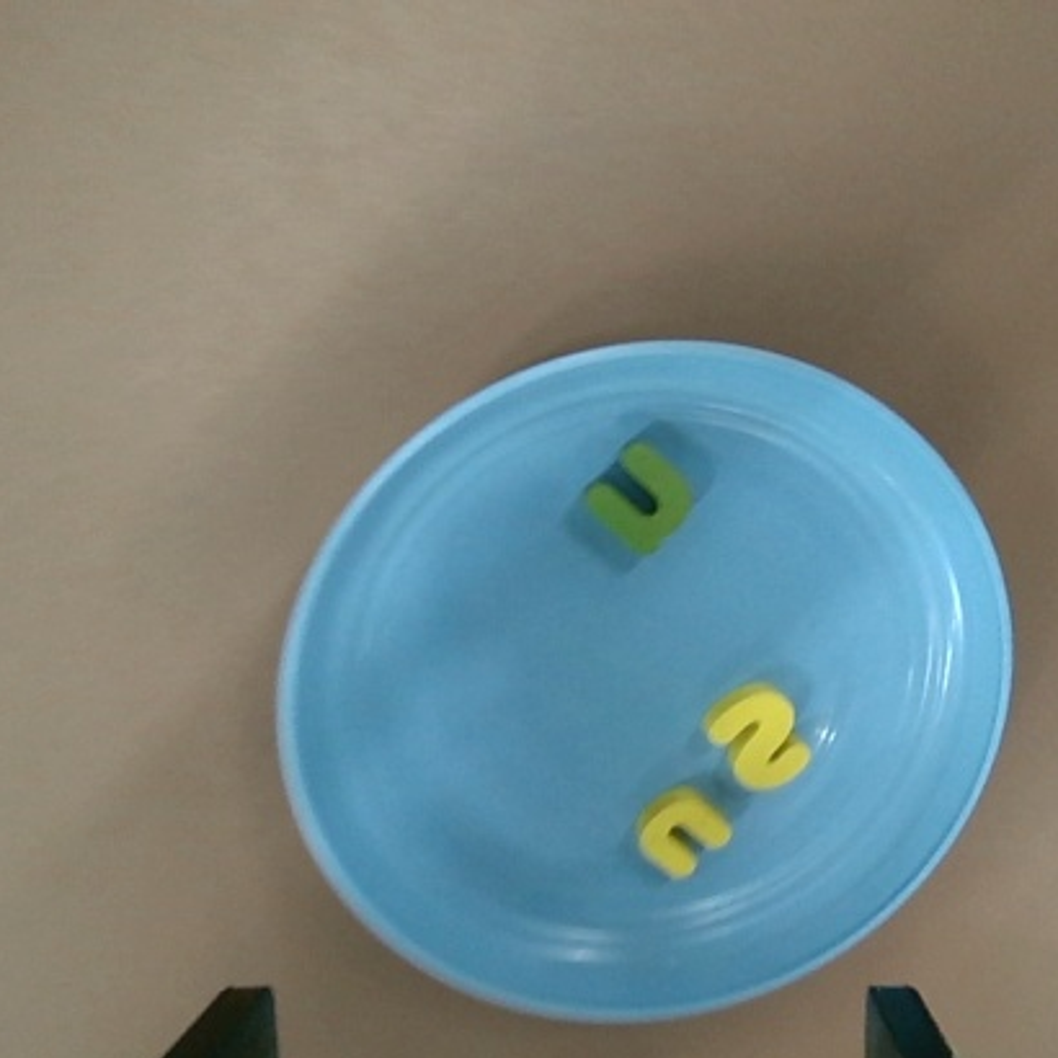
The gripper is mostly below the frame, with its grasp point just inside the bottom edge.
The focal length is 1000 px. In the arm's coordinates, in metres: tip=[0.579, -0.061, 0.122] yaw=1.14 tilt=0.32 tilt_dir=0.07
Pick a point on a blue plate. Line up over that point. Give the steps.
Blue plate: at (476, 698)
Spot straight below the gripper: (528, 695)
Offset right in the picture ~ -0.015 m
Offset up in the picture ~ 0.001 m
Picture right, in the arm's axes = (cos(yaw), sin(yaw)) = (cos(1.14), sin(1.14)) = (0.418, 0.909)
Picture up, in the arm's axes = (-sin(yaw), cos(yaw)) = (-0.909, 0.418)
Move = offset right * picture right + offset up * picture up = -0.015 * (0.418, 0.909) + 0.001 * (-0.909, 0.418) = (-0.007, -0.013) m
Target = tip + move = (0.579, -0.061) + (-0.007, -0.013) = (0.572, -0.074) m
Distance to move = sqrt((-0.007)**2 + (-0.013)**2) = 0.015 m
Lined up to begin with (within 0.02 m)? 0.015 < 0.02, so yes
